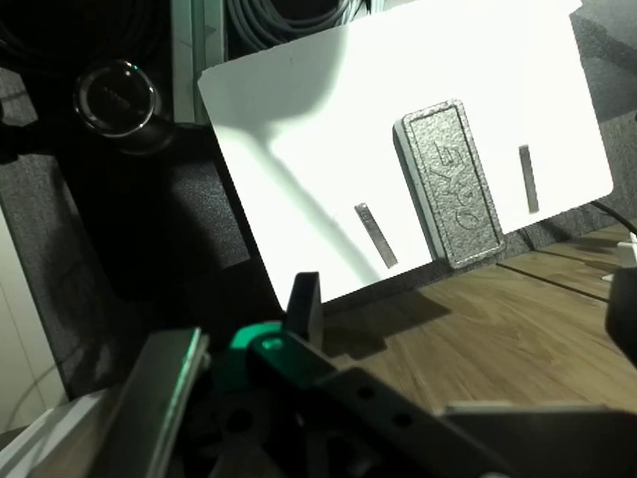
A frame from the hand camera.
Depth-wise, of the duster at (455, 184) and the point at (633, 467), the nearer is the point at (633, 467).
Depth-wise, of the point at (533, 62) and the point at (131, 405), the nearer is the point at (131, 405).
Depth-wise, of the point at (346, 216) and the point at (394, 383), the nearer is the point at (346, 216).
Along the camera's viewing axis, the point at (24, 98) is 0.46m out.
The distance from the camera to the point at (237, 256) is 0.46m.
